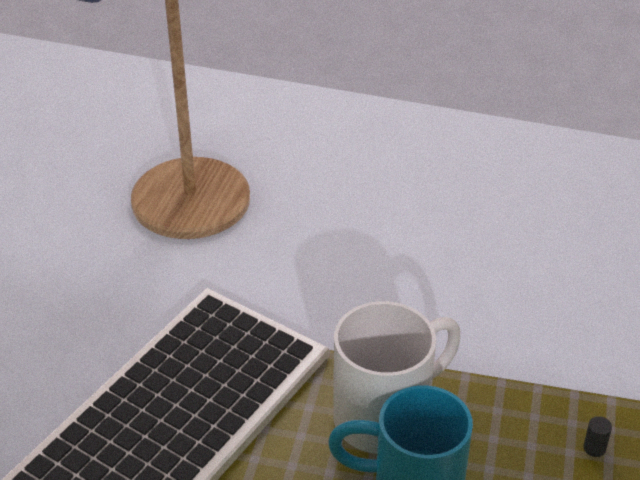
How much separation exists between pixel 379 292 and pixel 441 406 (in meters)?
0.197

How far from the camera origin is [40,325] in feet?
3.300

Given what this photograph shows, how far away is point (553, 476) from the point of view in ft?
2.903

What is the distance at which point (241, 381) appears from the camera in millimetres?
935

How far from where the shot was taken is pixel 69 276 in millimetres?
1052

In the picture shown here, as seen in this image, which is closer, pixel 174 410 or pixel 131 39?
pixel 174 410

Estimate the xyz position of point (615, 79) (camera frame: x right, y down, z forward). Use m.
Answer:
(0.753, -0.409, 2.938)

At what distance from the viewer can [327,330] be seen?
3.284ft

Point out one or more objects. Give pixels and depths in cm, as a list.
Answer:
- cap [597, 436]: 88.2 cm

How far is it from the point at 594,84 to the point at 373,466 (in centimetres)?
223.0

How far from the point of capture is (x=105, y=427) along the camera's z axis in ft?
2.951

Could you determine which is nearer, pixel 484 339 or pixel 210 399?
pixel 210 399

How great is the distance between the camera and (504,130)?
1.219 metres

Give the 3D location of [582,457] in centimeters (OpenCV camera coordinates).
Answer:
(20.5, 16.9, 89.8)

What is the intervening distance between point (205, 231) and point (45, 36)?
2.174 meters

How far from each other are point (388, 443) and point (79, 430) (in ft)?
0.819

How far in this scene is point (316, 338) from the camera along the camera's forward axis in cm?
99.4

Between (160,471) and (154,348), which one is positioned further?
(154,348)
